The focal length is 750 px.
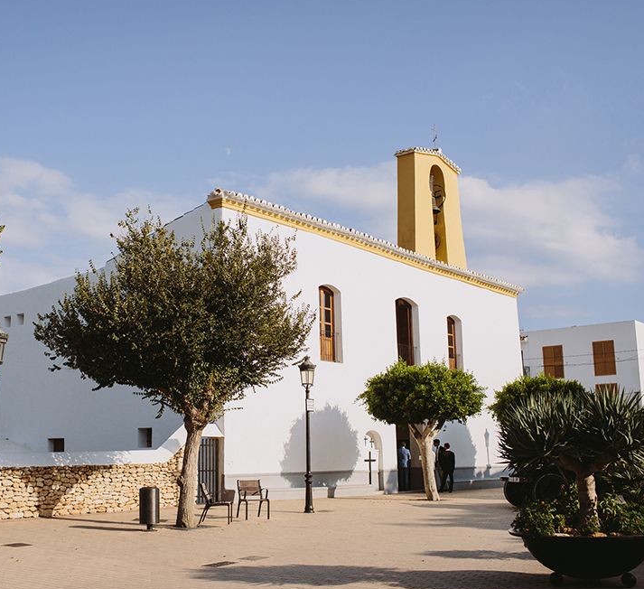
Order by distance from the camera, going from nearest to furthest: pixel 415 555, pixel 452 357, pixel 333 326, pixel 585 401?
1. pixel 585 401
2. pixel 415 555
3. pixel 333 326
4. pixel 452 357

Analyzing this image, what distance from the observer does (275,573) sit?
866cm

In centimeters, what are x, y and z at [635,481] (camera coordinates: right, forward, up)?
(351, 844, -210)

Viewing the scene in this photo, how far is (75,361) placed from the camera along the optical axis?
14.1 m

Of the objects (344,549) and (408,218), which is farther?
(408,218)

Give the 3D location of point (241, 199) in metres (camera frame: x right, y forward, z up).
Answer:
(-2.03, 19.07, 2.41)

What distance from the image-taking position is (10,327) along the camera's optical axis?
82.6 ft

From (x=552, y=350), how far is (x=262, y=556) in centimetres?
4256

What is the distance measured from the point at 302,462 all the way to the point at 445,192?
13925 millimetres

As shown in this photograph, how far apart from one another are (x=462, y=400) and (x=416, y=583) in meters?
11.6

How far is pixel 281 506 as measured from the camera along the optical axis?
57.5 feet

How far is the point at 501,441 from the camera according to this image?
819 centimetres

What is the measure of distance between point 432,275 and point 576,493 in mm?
18630

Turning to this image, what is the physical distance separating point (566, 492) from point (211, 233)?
27.6 feet

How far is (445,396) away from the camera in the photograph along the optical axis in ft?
61.2

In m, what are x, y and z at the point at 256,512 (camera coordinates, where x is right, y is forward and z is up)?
(-1.39, 16.13, -4.66)

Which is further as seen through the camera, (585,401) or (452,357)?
(452,357)

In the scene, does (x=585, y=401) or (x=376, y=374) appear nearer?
(x=585, y=401)

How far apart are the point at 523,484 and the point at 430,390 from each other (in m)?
4.38

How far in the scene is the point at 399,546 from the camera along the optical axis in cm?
1074

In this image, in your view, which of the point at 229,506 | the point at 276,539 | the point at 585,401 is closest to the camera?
the point at 585,401

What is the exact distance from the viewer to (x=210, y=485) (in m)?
18.2

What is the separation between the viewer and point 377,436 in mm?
22478
